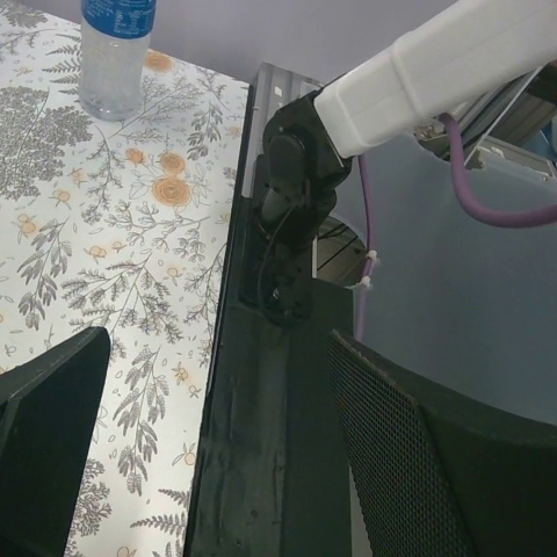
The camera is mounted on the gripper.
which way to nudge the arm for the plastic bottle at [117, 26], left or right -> Left.
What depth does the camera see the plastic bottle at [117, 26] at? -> Approximately 402 mm.
